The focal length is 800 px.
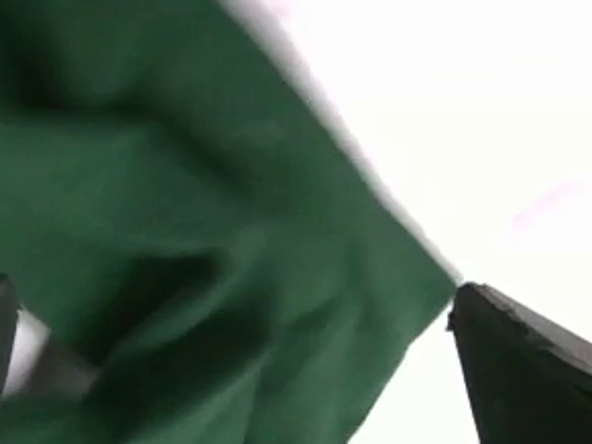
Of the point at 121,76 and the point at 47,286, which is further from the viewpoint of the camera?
the point at 47,286

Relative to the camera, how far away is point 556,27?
0.247m

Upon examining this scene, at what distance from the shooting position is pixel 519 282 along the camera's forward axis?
307 millimetres

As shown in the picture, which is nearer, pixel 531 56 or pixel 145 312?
pixel 145 312

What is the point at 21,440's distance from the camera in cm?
23.2

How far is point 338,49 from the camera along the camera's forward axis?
9.03 inches

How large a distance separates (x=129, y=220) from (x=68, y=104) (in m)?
0.034

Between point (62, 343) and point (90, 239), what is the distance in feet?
0.146

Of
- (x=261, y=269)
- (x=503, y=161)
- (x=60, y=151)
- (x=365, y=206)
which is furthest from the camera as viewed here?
(x=503, y=161)

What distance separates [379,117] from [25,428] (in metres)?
0.143

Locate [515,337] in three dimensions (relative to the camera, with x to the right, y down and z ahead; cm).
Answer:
(3.2, 1.7, 12.0)

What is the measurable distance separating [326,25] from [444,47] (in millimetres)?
40

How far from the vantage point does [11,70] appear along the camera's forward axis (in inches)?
6.80

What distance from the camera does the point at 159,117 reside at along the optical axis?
0.195 m

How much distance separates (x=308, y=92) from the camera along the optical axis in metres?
0.224

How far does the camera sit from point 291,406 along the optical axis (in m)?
0.288

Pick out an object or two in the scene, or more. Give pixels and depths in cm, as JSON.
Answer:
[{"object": "green cloth", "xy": [102, 161], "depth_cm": 19.0}]

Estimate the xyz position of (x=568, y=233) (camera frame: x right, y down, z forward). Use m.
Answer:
(0.100, 0.004, 0.300)
